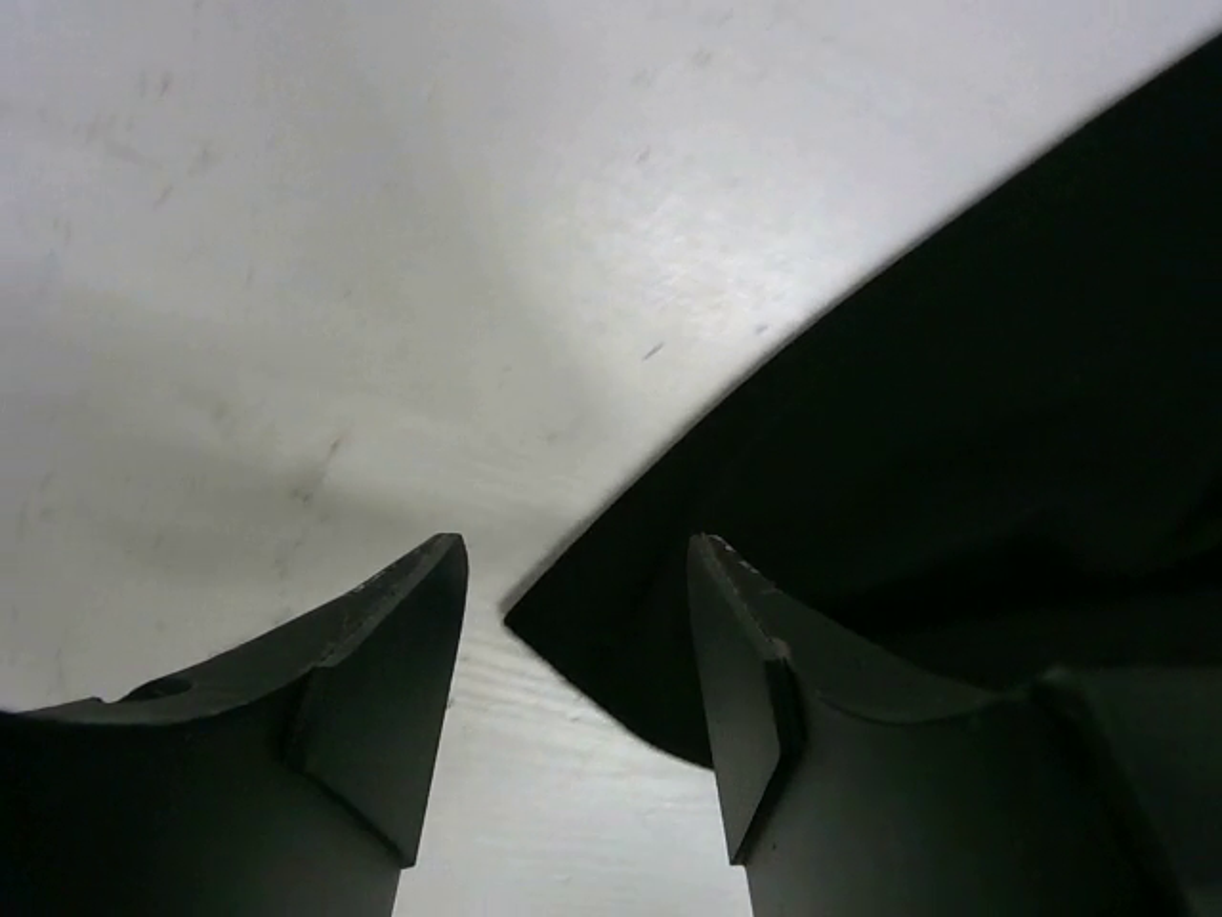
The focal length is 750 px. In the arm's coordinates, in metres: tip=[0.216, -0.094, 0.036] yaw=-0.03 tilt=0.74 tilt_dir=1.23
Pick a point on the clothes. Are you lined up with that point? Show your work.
Clothes: at (957, 381)
Where the gripper would land if lowered straight down: (541, 513)
Offset right in the image: about 0.113 m
Offset up in the image: about 0.029 m
Image right, in the arm's axes = (cos(yaw), sin(yaw)) = (cos(-0.03), sin(-0.03)) = (1.000, -0.030)
Image up, in the arm's axes = (-sin(yaw), cos(yaw)) = (0.030, 1.000)
Move = offset right * image right + offset up * image up = 0.113 * (1.000, -0.030) + 0.029 * (0.030, 1.000) = (0.114, 0.026) m
Target = tip + move = (0.216, -0.094) + (0.114, 0.026) = (0.330, -0.068) m
Distance to move = sqrt(0.114^2 + 0.026^2) = 0.117 m
Lined up (within 0.02 m)? 0.117 >= 0.02, so no
